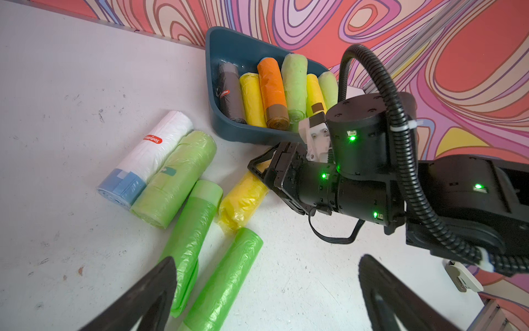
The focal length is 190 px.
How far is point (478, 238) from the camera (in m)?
0.134
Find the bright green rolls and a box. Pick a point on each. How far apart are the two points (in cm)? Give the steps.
Bright green rolls: pixel (226, 275), depth ≈ 22.8 cm
Box: pixel (228, 129), depth ≈ 30.9 cm
Gap across the image ≈ 18.3 cm
Depth gap = 30.9 - 22.8 = 8.1 cm
Total distance = √(gap across the image² + depth gap²) = √(18.3² + 8.1²) = 20.0 cm
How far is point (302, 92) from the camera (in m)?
0.390
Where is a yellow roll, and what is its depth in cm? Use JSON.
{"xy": [243, 200], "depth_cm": 26.6}
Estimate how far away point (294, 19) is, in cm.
48.7
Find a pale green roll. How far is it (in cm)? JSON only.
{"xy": [175, 175], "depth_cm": 24.2}
